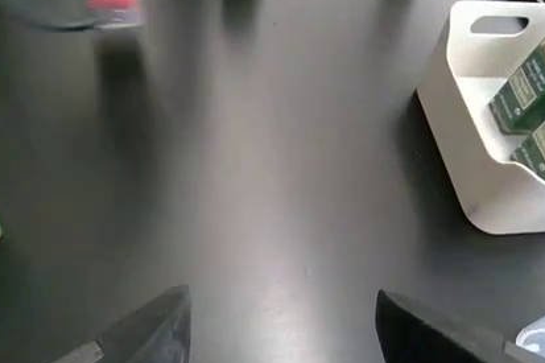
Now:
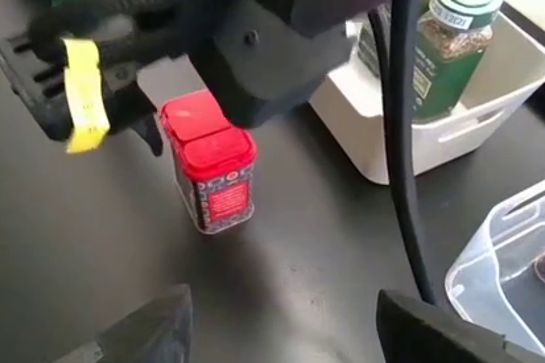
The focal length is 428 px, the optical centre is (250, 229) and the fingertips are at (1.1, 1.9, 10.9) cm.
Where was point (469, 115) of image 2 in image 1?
out of view
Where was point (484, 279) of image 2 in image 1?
out of view
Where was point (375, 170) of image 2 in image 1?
[484, 214]
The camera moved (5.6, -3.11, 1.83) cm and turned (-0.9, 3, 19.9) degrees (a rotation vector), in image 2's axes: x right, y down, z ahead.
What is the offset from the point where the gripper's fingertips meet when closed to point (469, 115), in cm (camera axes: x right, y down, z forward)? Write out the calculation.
Same point in image 1: out of view, so can't triangulate
Estimated depth ≈ 28.1 cm
Right of the camera ≈ 14.5 cm
Down from the camera ≈ -7.6 cm
From the fingertips = (right, down, depth) − fingertips = (14.5, -7.6, 28.1) − (1.1, 1.9, 10.9) = (13.4, -9.5, 17.2) cm
Is that point where the fingertips would close? no
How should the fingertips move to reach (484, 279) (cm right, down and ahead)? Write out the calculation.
Same point in image 1: out of view, so can't triangulate
Estimated depth ≈ 25.3 cm
Right of the camera ≈ 14.0 cm
Down from the camera ≈ 2.9 cm
From the fingertips = (right, down, depth) − fingertips = (14.0, 2.9, 25.3) − (1.1, 1.9, 10.9) = (12.9, 1.0, 14.4) cm
Is that point where the fingertips would close? no
